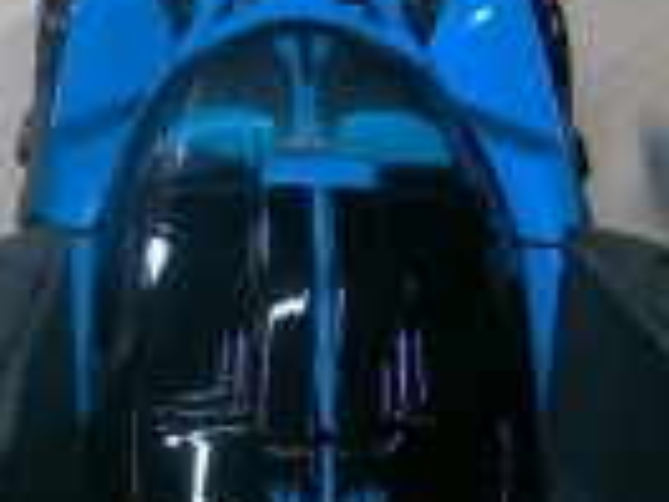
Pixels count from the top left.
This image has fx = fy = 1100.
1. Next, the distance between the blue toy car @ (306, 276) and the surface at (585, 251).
approx. 23 millimetres
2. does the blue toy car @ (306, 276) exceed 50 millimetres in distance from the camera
yes
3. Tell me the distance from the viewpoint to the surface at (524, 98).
approx. 124 millimetres
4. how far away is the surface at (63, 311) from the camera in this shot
approx. 88 millimetres
